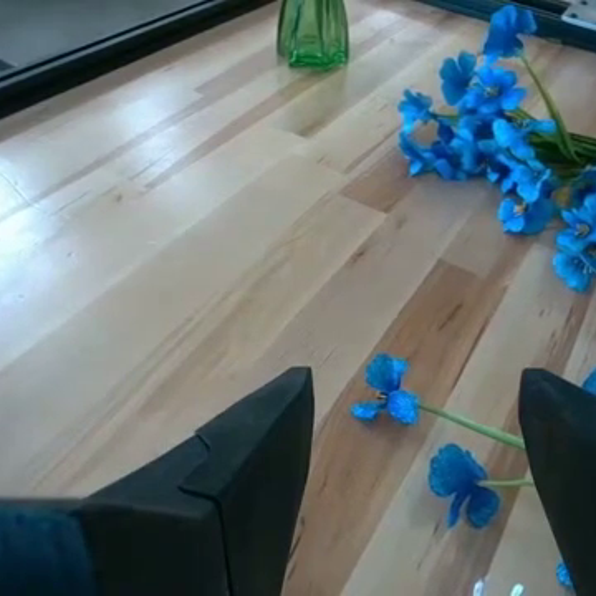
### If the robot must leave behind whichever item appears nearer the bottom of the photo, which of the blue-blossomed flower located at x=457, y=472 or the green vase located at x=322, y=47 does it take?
the green vase

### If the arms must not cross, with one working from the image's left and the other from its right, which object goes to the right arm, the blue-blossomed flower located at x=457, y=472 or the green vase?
the blue-blossomed flower

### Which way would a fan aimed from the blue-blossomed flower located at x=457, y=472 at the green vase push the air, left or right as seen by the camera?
left

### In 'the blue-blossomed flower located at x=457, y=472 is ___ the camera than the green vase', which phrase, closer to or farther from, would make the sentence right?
closer to

